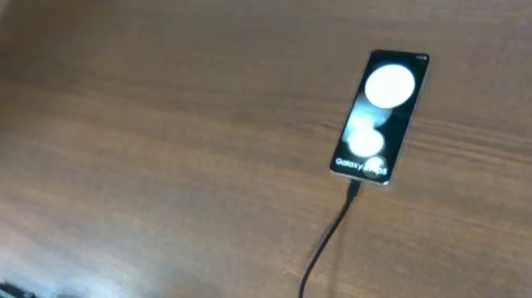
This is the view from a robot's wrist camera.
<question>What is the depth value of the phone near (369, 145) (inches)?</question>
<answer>I'd say 19.0in.</answer>
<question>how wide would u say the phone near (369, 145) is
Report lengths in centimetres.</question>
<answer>7.0cm or so.</answer>
